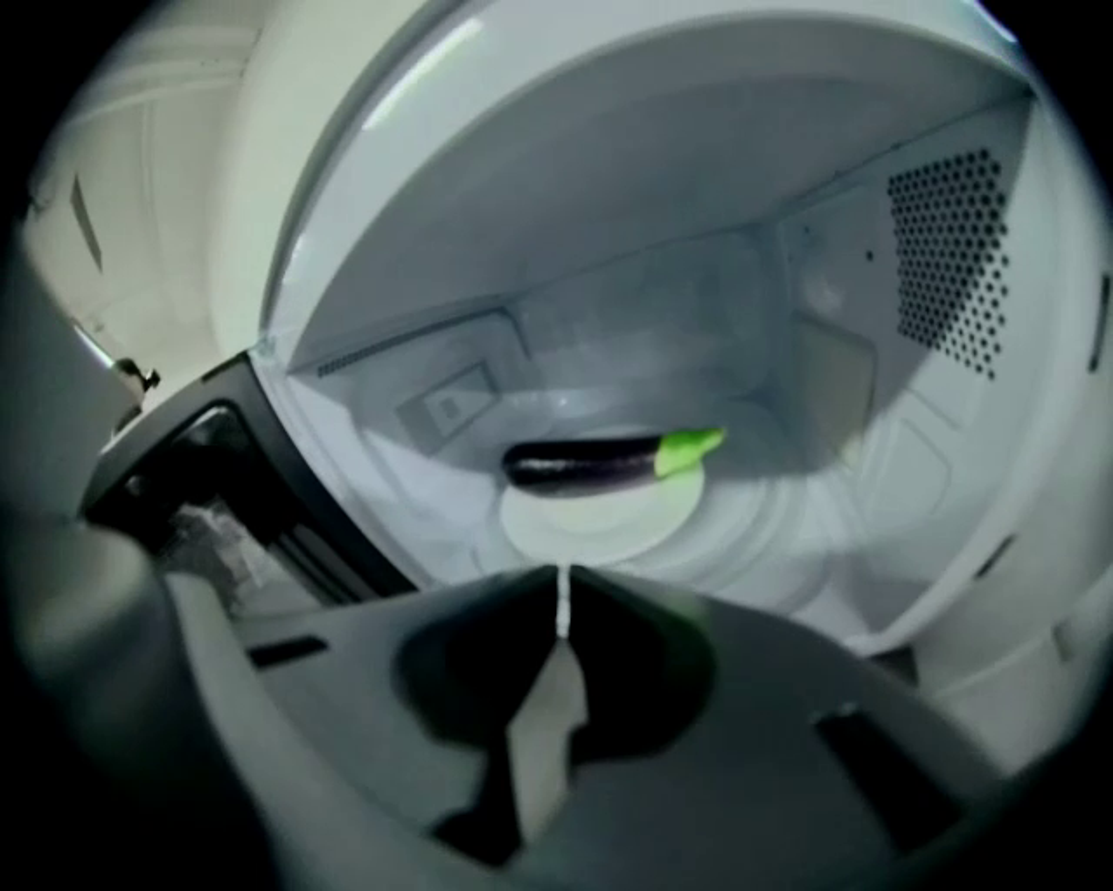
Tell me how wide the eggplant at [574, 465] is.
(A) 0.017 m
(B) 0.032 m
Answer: B
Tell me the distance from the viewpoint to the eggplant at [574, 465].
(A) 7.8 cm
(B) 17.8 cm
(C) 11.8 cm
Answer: B
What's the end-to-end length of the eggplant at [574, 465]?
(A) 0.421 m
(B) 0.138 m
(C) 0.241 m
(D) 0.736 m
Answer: B
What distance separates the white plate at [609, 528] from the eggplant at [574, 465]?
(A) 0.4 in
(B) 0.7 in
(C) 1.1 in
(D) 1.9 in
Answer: D
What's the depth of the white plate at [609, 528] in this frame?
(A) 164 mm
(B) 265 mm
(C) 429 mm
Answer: A
